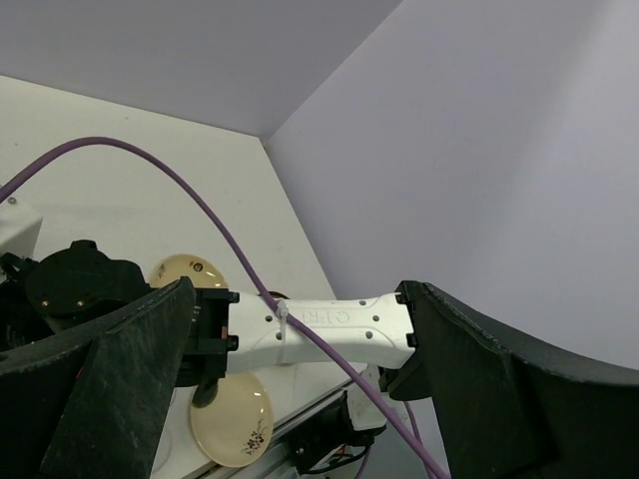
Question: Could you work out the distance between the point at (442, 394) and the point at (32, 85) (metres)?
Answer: 0.847 m

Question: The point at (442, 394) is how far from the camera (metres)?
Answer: 0.116 m

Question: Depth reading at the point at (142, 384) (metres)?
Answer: 0.107 m

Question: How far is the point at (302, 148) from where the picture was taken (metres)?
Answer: 1.103 m

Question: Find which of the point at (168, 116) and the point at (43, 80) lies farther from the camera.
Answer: the point at (168, 116)

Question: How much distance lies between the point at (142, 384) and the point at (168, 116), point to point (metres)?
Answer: 0.907 m

